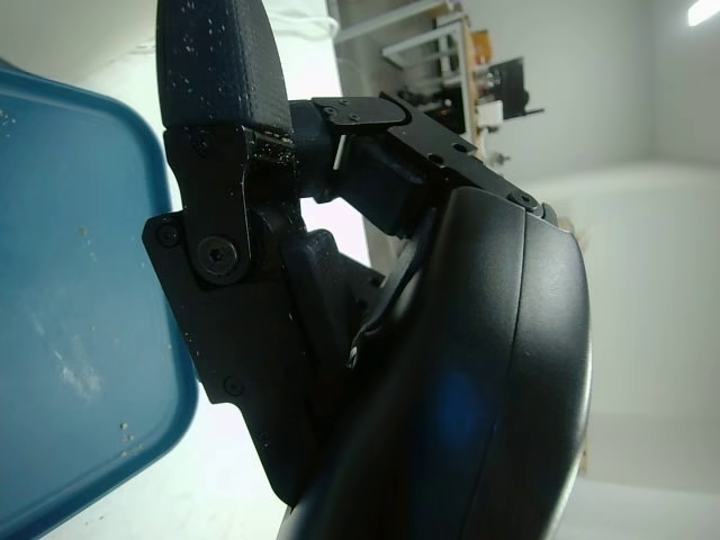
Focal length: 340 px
Could you figure out which of the surface at column 165, row 514 and the surface at column 243, row 456 is farther away? surface at column 243, row 456
the depth at the surface at column 55, row 89? (in centimetres) Just the number. 19.0
Is the surface at column 108, row 386 or is the surface at column 33, row 138 the farther one from the camera? surface at column 108, row 386
Next, the distance between the surface at column 143, row 496 and the surface at column 33, row 138. (in centimetres) Just the number. 23.9
Depth of the surface at column 143, row 496 from the viewer? (in centimetres) Just the number. 23.1
Quick one: depth of the surface at column 99, row 306? (in centimetres) Just the number. 21.3
